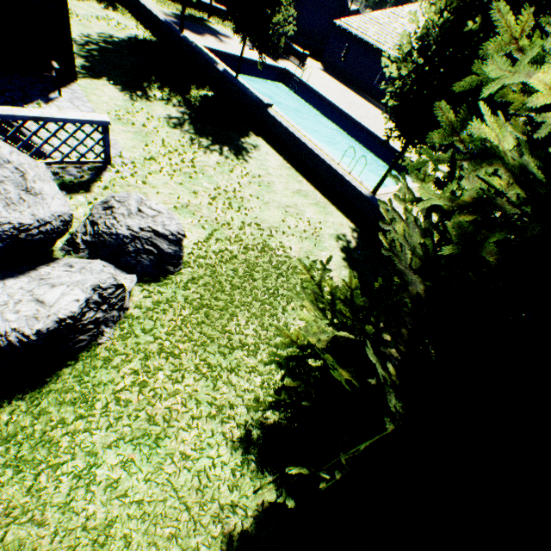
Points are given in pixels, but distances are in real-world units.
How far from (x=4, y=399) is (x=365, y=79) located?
33308 millimetres

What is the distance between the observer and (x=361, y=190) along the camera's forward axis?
29.2 ft

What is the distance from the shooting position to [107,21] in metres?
13.2

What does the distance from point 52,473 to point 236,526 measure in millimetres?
2056

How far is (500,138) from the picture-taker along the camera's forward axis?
5.75 ft

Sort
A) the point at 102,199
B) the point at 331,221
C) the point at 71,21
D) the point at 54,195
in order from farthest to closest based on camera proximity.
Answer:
the point at 71,21 → the point at 331,221 → the point at 102,199 → the point at 54,195

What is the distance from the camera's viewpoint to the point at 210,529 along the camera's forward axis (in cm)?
307

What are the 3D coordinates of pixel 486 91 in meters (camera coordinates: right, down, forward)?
(1.61, -1.40, 2.10)

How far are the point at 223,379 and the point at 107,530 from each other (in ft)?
6.31

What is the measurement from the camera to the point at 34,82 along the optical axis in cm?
763

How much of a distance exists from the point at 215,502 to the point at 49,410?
2.24 meters

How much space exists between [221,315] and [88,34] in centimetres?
1420

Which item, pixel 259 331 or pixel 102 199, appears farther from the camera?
pixel 102 199

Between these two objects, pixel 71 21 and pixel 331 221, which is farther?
pixel 71 21

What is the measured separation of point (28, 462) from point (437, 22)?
11.3 meters

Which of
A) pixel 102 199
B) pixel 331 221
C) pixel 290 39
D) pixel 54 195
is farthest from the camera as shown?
pixel 290 39

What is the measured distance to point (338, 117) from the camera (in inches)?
762

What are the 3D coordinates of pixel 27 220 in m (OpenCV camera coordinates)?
(-3.19, -0.70, 3.54)

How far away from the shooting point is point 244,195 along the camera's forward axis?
7699 mm

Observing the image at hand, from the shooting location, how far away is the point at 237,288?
5367 mm

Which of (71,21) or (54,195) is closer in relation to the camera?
(54,195)

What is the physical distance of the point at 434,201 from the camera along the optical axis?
2.38 m

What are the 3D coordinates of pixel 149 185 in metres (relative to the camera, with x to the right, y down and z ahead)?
(-2.99, -2.13, 6.53)
